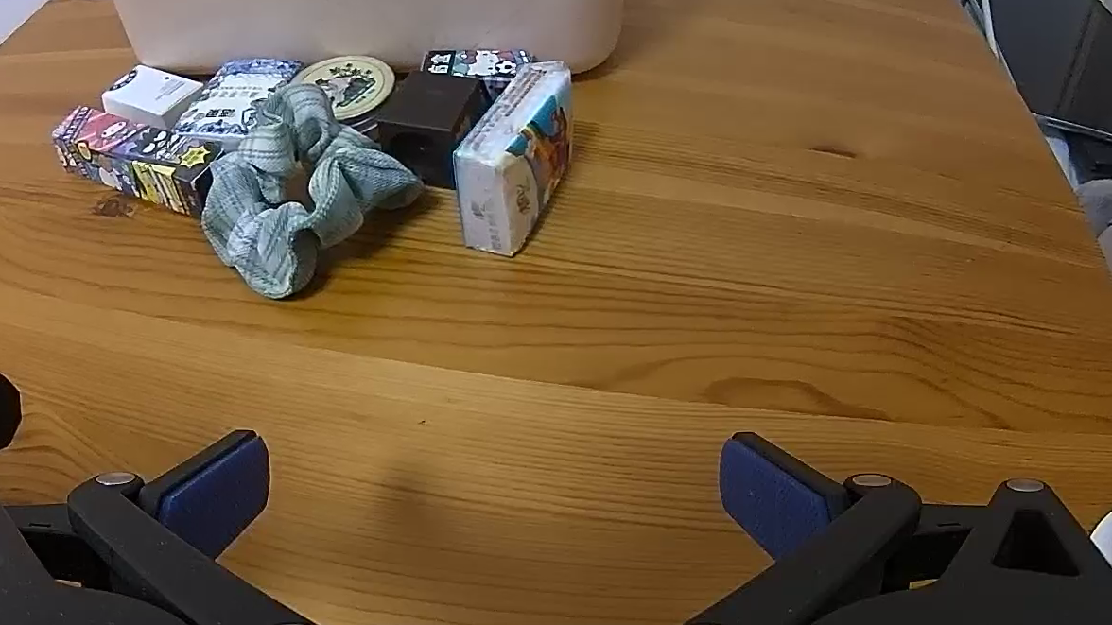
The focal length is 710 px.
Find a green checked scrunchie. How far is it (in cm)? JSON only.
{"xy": [259, 232], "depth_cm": 24.8}
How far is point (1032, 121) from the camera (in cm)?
33.7
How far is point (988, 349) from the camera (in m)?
0.234
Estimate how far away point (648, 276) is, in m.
0.263
